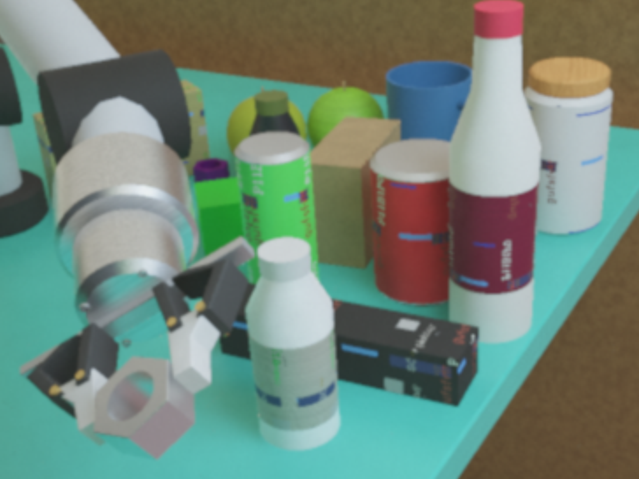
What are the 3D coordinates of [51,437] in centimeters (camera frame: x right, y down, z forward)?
(-17.3, 12.8, 62.8)

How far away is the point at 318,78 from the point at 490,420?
2.556 feet

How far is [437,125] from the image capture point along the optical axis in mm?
896

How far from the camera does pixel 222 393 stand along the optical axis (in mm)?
658

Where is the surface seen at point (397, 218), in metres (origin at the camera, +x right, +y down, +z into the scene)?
(0.057, -0.015, 0.709)

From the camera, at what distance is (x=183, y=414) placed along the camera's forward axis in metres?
0.42

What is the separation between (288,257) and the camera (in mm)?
557

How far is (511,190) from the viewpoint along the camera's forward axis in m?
0.64

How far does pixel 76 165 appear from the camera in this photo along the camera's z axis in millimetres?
513

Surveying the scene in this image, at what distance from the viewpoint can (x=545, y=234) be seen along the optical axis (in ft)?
2.73

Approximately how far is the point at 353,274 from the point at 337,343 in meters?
0.15

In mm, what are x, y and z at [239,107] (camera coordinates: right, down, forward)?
(-78, -128, 965)

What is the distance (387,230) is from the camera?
28.38 inches

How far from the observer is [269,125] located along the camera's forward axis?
851 mm

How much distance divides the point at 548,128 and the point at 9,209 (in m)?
0.47
